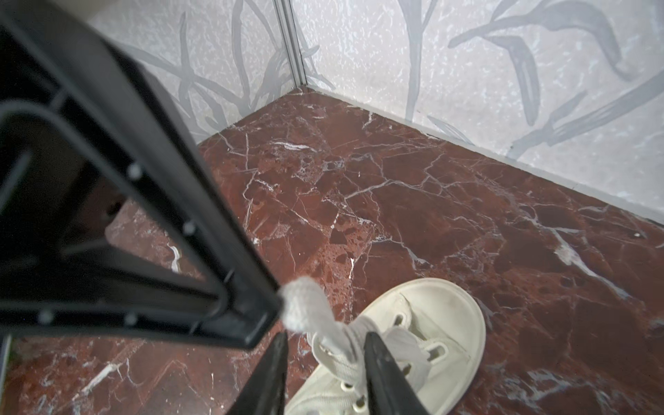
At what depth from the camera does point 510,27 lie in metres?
0.311

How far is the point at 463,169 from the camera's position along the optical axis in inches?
14.64

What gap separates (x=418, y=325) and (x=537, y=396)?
114 millimetres

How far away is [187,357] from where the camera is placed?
0.275 metres

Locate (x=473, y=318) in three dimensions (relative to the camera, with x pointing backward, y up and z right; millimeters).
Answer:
(-202, -89, 130)

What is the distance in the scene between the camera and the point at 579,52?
0.912ft

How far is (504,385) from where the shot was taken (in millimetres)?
209

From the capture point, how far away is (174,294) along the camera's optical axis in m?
0.064

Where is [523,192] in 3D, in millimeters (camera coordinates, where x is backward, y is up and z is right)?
(-326, 22, 279)

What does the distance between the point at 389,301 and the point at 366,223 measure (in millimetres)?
131

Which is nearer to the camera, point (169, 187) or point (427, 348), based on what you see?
point (169, 187)

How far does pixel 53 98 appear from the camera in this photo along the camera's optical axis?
4.1 centimetres

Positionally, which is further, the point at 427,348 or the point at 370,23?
the point at 370,23

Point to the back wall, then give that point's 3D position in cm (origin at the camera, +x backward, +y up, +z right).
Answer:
(467, 71), at (-37.8, 20.8, 23.3)

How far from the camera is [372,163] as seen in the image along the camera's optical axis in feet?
1.385

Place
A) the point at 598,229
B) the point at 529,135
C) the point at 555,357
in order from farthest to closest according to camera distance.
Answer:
the point at 529,135 → the point at 598,229 → the point at 555,357

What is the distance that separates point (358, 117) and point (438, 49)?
7.34 inches

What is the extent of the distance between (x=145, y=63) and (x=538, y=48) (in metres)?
0.709
